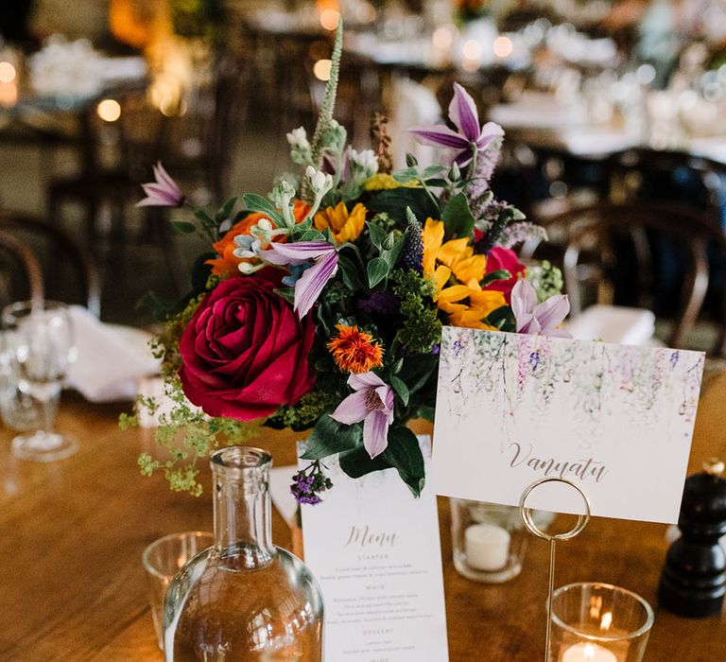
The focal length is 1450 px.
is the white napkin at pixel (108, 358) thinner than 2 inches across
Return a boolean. False
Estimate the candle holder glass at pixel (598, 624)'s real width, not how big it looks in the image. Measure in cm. Approx. 6 centimeters.
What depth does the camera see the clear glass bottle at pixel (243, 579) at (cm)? Approx. 79 centimeters.
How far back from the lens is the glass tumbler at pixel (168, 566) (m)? Approx. 0.93 meters.
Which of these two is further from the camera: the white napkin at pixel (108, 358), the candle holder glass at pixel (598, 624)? The white napkin.
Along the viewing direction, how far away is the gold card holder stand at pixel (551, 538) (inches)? Approx. 32 inches.
